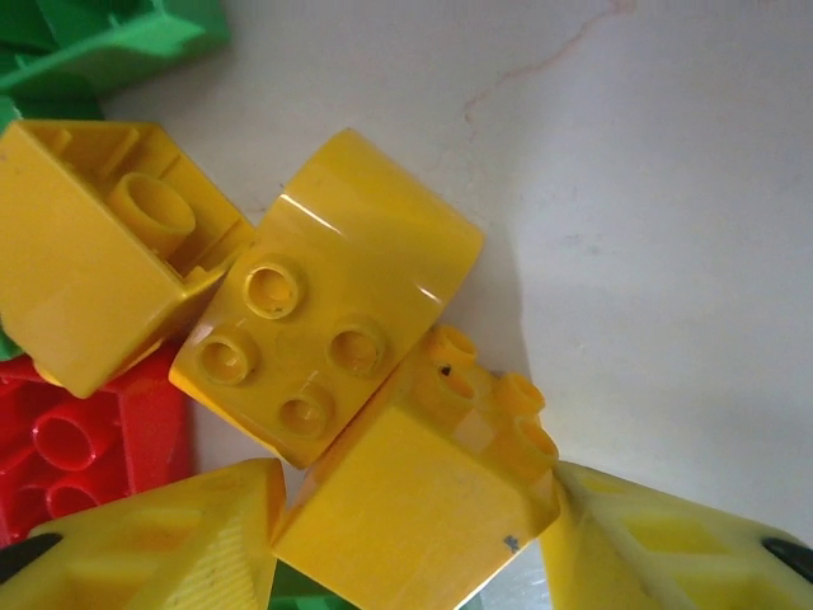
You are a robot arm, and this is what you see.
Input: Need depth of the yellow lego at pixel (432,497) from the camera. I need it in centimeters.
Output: I'd estimate 8 centimeters.
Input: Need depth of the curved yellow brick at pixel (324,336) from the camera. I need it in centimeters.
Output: I'd estimate 8 centimeters.
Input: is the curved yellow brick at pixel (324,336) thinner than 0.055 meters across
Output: yes
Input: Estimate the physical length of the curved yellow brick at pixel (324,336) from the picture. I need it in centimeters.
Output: I'd guess 5 centimeters.
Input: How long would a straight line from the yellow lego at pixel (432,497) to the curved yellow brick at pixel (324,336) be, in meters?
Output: Looks like 0.03 meters.
